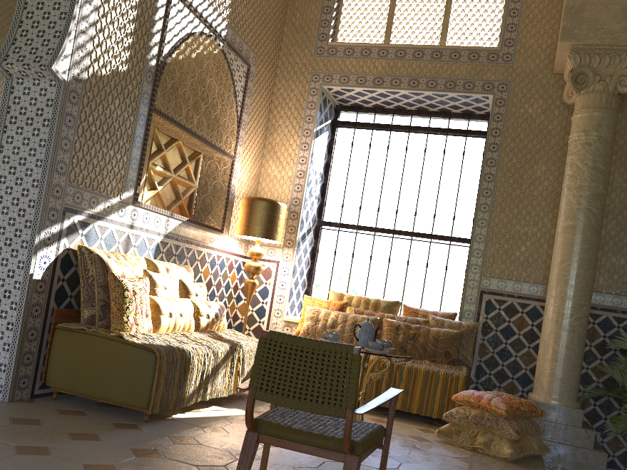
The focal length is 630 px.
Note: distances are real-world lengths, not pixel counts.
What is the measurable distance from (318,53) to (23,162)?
6047 millimetres

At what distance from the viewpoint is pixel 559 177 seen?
9498 mm

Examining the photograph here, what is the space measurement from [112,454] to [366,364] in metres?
3.12

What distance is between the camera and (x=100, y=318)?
633cm

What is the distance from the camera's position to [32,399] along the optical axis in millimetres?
6179

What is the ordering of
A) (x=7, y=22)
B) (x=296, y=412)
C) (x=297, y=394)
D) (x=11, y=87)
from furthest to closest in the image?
(x=7, y=22) > (x=11, y=87) > (x=296, y=412) > (x=297, y=394)

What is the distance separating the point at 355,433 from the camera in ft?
12.5

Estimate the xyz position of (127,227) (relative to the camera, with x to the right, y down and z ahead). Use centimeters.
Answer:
(-218, -9, 741)

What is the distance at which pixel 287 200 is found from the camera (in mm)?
10709

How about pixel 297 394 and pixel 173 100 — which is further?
pixel 173 100

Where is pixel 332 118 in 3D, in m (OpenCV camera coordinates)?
(0.35, -2.12, 11.62)

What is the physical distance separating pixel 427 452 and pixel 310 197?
545cm

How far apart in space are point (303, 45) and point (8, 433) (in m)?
8.11

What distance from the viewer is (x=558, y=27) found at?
981 cm

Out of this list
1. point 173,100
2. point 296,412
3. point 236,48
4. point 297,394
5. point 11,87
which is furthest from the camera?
point 236,48

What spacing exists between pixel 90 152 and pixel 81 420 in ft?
9.01

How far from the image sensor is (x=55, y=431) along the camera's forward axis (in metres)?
5.14

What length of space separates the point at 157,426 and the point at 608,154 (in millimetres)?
6727

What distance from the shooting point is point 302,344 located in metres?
3.62

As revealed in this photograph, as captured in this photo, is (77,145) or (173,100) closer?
(77,145)

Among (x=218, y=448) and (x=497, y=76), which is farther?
(x=497, y=76)

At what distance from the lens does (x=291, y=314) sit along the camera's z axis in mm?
10758

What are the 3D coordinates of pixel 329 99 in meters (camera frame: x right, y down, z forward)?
(0.29, -2.39, 11.33)
